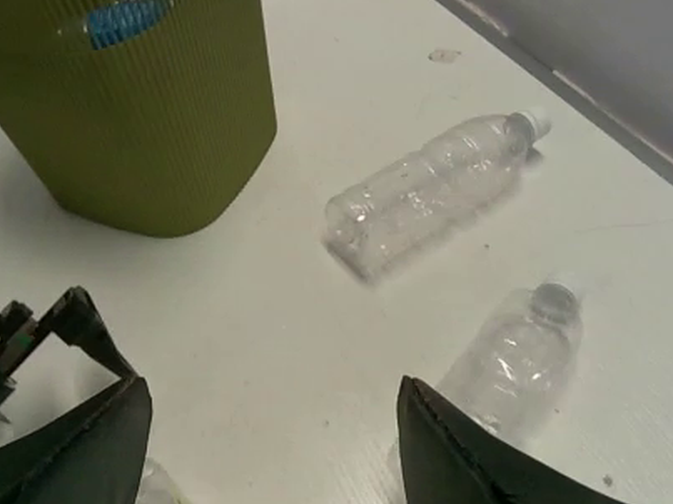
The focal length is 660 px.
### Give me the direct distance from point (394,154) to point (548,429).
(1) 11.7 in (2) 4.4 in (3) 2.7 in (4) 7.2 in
(1)

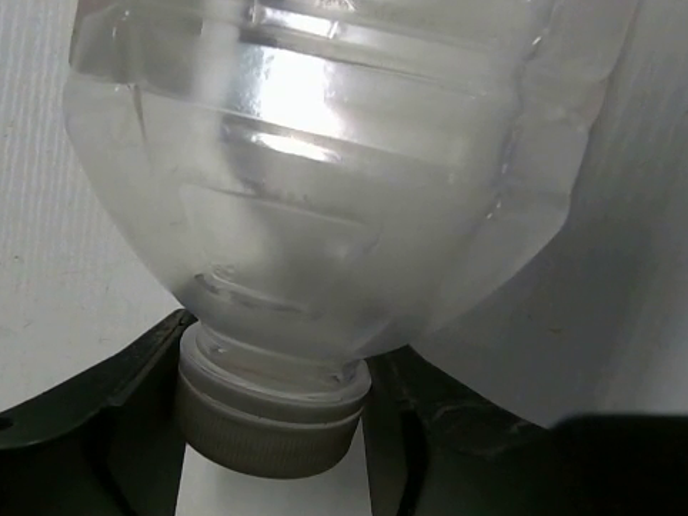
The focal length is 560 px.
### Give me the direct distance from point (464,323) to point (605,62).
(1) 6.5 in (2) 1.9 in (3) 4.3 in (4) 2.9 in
(4)

